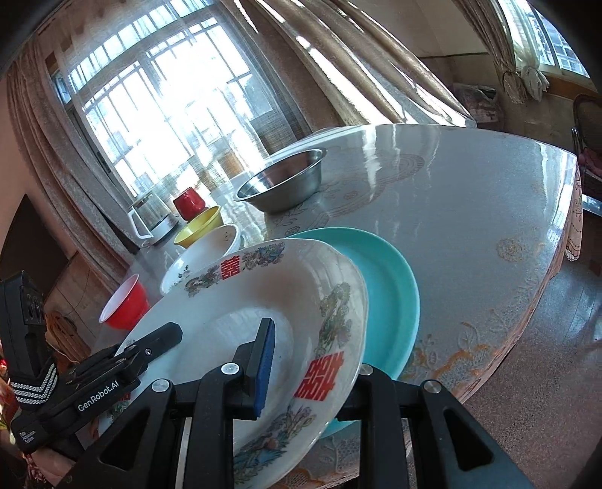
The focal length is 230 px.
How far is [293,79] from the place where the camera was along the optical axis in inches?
33.44

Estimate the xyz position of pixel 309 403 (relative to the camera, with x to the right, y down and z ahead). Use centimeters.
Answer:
(0.5, 4.9, 7.0)

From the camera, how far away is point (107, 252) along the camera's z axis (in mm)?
981

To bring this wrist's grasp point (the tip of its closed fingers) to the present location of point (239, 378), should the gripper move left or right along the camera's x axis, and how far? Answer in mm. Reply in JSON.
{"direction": "left", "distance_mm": 21}

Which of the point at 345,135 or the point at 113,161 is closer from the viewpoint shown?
the point at 345,135

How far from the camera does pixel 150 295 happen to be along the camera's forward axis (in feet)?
1.266

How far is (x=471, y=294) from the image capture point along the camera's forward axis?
0.122 metres

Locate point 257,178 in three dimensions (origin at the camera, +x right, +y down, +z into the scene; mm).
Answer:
(-72, -158, 411)

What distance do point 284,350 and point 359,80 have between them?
3.710 feet

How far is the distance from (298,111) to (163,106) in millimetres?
733

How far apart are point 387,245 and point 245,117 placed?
3.799ft

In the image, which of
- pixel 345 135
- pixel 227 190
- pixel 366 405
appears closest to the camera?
pixel 366 405

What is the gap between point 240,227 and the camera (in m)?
0.397

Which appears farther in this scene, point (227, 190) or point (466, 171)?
point (227, 190)

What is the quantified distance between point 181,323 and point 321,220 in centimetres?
19.8

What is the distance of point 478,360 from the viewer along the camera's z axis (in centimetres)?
9.2

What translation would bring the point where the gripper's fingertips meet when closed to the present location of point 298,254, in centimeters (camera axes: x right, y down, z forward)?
(0.0, -4.2, 2.4)

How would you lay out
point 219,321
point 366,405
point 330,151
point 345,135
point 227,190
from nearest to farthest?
point 366,405, point 219,321, point 330,151, point 345,135, point 227,190

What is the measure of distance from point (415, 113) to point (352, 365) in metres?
1.306

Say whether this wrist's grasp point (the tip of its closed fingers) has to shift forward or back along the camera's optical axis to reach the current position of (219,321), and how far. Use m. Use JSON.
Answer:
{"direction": "forward", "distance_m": 0.044}

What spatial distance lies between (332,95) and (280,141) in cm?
37.6

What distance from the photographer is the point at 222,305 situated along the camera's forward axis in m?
0.180

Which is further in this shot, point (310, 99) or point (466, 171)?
point (310, 99)

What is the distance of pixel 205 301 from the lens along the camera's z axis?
0.603ft

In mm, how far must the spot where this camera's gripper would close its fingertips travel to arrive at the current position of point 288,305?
21

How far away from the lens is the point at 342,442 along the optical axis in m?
0.097

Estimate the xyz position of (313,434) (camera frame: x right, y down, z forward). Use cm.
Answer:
(0.5, 5.3, 5.7)
